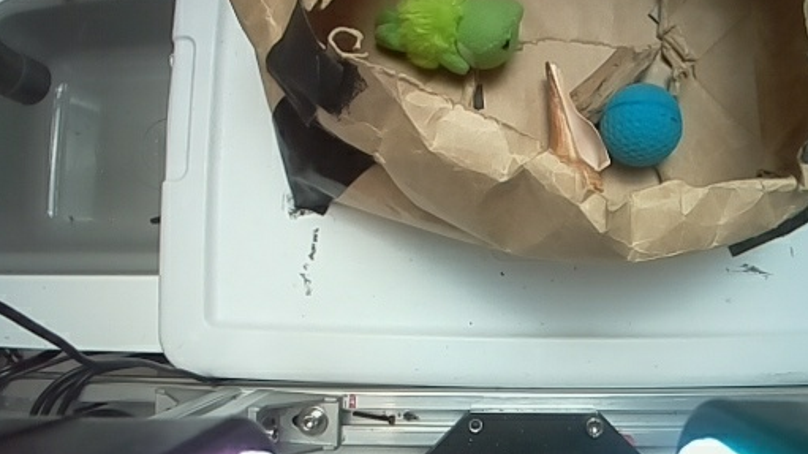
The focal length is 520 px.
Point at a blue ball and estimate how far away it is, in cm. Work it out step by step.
Location: (641, 124)
Opposite edges: (641, 83), (641, 168)
Size in the image = 168 - 83 = 85 px
True size: about 4.2 cm
Distance = focal length * true size / size in the image = 520 * 4.2 / 85 = 25.7 cm
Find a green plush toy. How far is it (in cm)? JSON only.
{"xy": [451, 27], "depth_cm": 25.3}
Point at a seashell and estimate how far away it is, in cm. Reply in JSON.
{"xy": [574, 121], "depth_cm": 27.0}
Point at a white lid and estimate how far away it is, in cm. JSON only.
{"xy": [535, 312], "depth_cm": 28.1}
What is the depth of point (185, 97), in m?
0.29
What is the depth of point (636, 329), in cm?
27.9
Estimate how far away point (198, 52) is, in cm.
29.3
